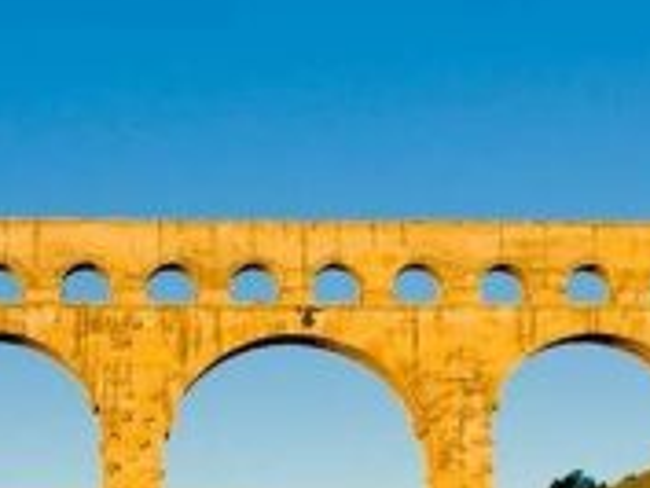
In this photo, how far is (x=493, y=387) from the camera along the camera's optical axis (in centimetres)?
6331

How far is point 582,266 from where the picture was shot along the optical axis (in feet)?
215

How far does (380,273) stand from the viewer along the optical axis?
212 ft

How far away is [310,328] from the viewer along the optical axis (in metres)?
63.1

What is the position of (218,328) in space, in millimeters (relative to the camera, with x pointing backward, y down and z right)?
(-62625, 2055, -2591)

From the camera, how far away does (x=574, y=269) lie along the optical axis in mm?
65619

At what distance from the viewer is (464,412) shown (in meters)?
62.9

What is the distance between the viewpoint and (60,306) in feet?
204

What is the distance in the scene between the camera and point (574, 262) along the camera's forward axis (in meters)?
65.4

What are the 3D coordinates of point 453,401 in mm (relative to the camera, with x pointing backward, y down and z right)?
(-63042, 3844, 3087)

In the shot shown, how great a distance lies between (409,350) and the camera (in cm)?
6336
